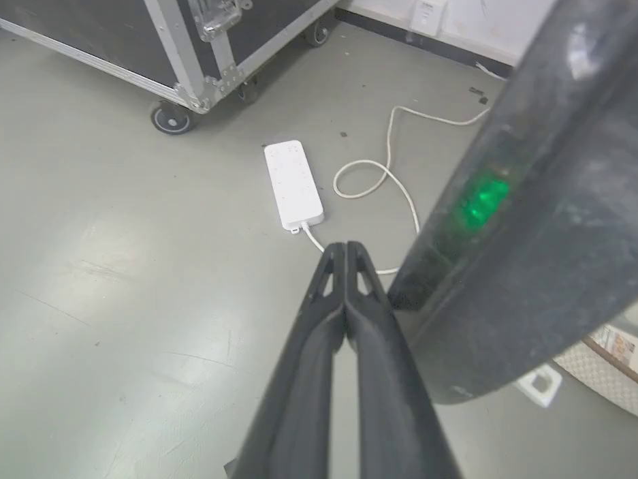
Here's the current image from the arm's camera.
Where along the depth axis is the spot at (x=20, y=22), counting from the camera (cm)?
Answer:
approx. 87.3 cm
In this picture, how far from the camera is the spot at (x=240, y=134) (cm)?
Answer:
approx. 91.7 cm
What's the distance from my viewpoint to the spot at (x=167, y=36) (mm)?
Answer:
approx. 585 mm
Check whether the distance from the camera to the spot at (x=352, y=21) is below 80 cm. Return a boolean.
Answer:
false
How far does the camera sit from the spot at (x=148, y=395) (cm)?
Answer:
approx. 60.3 cm
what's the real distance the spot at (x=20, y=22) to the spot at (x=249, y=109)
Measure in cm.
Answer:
approx. 62.2 cm
